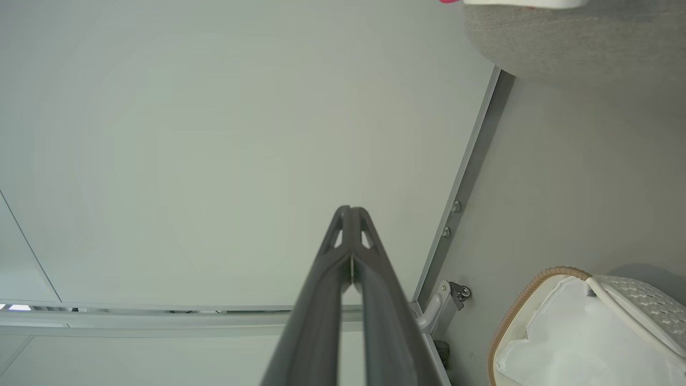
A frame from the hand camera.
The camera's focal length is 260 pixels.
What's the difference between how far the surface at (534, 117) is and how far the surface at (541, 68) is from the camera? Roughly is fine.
Approximately 33 centimeters

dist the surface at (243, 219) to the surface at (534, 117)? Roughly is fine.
Approximately 75 centimeters

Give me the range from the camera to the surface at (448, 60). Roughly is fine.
Approximately 58 centimeters

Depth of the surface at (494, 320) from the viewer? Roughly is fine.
Approximately 65 centimeters

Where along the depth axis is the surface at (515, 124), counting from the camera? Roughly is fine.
Approximately 62 centimeters

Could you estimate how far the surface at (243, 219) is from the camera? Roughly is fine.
Approximately 71 centimeters

